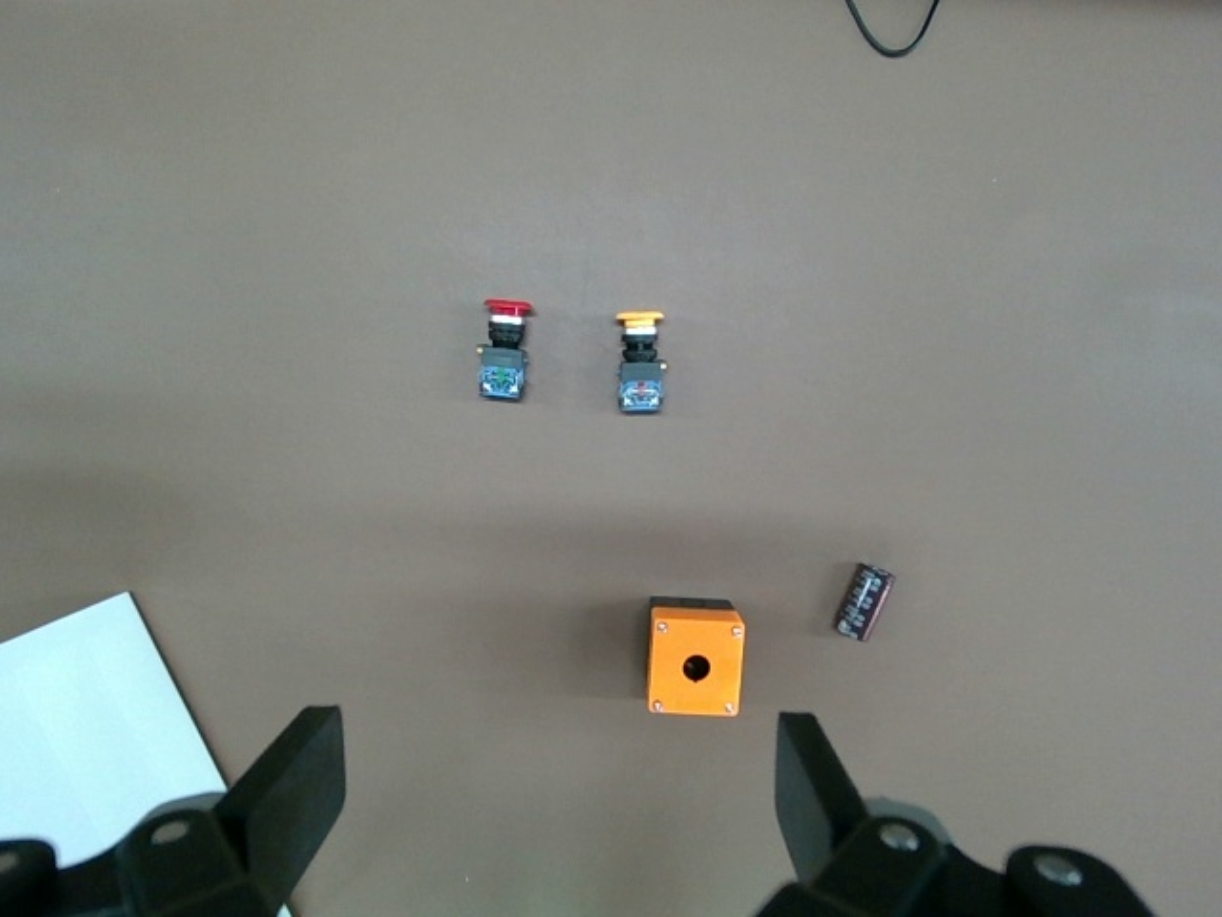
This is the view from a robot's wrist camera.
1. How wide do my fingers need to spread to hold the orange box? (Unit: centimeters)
7.4 centimeters
